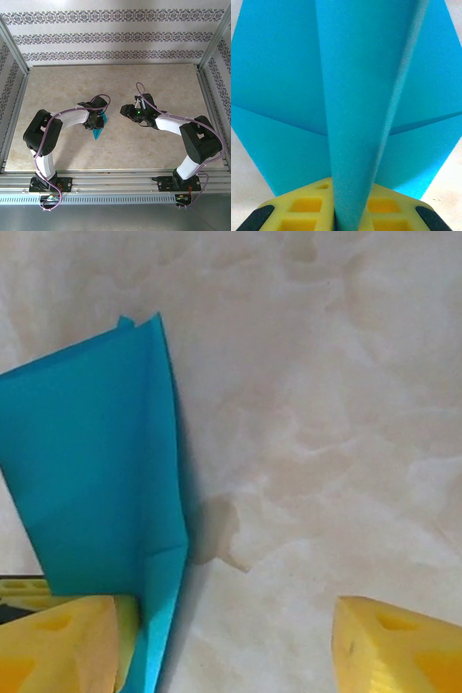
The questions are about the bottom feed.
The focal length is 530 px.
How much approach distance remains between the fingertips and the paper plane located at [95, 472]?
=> 12 cm
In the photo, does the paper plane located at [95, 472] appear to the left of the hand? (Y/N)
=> Y
